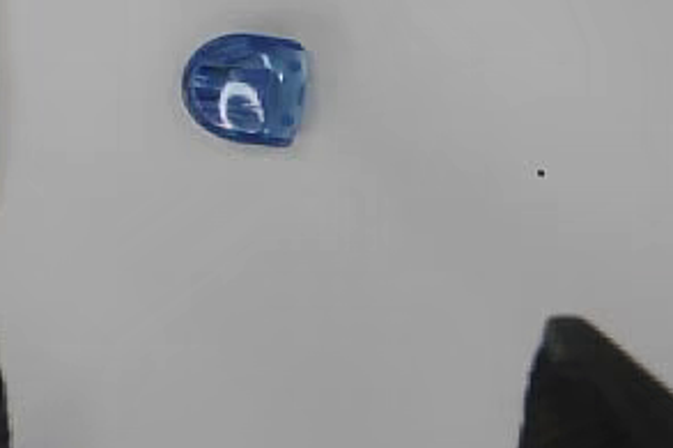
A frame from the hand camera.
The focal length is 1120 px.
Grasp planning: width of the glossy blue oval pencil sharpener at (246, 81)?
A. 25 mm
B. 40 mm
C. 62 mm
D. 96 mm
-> B
